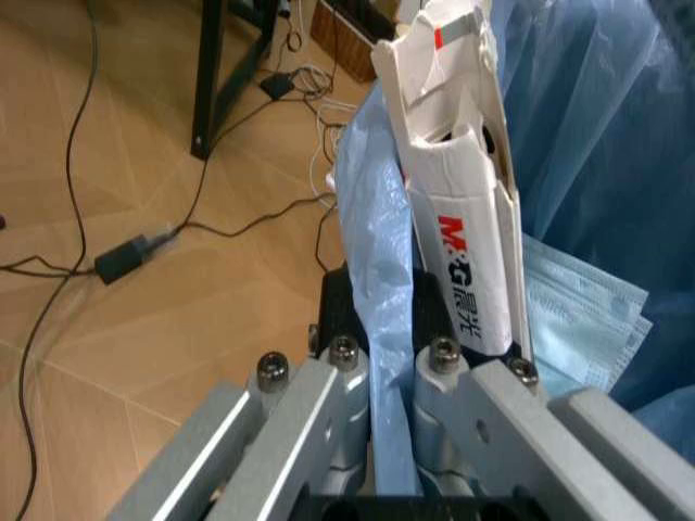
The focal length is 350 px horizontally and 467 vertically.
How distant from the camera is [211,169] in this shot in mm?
1180

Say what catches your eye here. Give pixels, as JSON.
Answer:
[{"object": "white printed carton", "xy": [460, 217]}]

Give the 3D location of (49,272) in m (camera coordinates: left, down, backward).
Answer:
(0.701, 0.023, -0.815)

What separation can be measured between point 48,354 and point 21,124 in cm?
57.8

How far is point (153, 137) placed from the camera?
3.770ft

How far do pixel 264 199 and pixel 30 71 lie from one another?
0.77 m

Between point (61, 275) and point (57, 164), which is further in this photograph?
point (57, 164)

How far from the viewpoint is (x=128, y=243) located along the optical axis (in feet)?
2.92

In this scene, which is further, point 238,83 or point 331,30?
point 331,30

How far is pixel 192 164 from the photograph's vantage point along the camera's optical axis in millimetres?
1159

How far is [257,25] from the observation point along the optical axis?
5.364 feet

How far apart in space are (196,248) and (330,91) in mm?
1029

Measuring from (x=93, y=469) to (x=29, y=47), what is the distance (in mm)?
1092

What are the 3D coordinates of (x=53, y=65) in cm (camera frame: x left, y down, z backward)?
(96.1, -47.6, -113.5)

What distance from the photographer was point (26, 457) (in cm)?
64.3

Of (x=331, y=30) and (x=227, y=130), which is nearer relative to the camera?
(x=227, y=130)

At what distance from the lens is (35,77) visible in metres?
1.08

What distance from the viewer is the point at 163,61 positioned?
1364 mm
